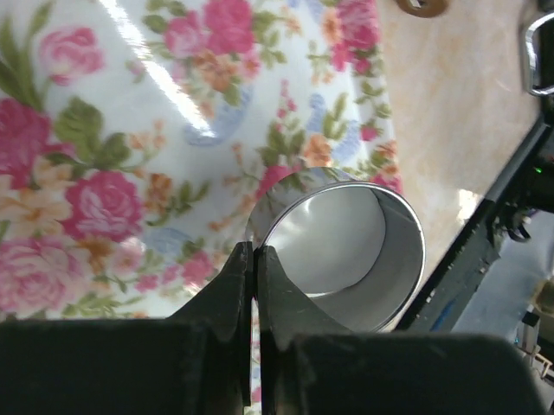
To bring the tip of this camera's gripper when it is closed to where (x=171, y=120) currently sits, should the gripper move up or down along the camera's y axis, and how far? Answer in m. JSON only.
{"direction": "up", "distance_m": 0.053}

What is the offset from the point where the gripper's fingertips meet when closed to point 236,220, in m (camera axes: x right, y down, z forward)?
(-0.011, -0.013, 0.035)

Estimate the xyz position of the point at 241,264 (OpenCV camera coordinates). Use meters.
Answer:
(-0.011, 0.018, 0.117)

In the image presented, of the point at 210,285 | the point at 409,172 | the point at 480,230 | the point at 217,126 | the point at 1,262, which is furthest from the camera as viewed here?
the point at 480,230

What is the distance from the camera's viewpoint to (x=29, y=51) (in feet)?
0.350

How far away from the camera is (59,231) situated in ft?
0.421

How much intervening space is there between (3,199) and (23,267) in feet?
0.085

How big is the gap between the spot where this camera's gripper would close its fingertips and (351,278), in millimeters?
51

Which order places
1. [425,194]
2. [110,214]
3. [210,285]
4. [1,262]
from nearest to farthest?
[210,285]
[1,262]
[110,214]
[425,194]

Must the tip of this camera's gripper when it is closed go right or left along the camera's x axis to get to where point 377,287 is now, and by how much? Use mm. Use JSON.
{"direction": "right", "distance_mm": 53}

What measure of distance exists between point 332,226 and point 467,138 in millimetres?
250

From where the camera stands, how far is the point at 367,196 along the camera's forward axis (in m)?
0.161

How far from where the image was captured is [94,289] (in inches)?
5.67

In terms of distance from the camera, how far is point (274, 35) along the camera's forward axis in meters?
0.166

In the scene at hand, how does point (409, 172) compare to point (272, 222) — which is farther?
point (409, 172)

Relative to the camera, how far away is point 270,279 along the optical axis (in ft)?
0.339

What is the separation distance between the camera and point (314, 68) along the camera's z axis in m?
0.188

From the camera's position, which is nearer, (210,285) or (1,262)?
(210,285)

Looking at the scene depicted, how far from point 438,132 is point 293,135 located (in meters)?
0.170

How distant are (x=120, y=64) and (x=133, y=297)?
94mm

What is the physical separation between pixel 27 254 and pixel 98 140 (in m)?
0.046

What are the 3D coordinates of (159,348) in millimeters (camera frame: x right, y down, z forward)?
(-10, 12, 32)

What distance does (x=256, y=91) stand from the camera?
168 mm

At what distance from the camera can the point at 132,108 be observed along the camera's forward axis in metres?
0.133

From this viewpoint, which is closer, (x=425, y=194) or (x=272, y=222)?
(x=272, y=222)

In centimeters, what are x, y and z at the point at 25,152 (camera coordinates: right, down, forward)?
(-8.0, -1.8, 11.4)

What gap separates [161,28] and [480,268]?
0.493 m
